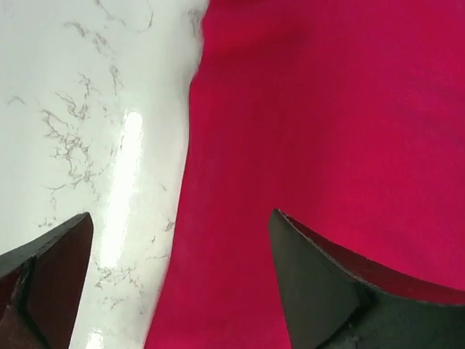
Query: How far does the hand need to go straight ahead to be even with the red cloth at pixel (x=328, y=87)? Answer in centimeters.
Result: 17.0 centimeters
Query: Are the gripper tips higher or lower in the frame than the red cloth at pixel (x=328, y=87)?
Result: lower
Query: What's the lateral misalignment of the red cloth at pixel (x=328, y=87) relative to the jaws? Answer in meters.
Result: 0.128 meters to the right
